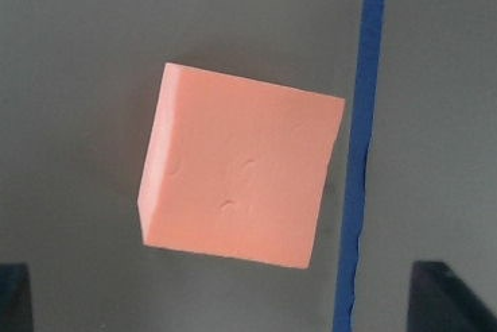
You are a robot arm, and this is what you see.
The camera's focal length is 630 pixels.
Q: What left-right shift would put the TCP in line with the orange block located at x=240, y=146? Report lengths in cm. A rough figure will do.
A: Right: 1 centimeter.
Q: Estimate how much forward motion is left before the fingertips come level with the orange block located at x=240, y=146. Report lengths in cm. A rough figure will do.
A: Roughly 6 centimeters.
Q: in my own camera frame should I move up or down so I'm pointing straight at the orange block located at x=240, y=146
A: Up.
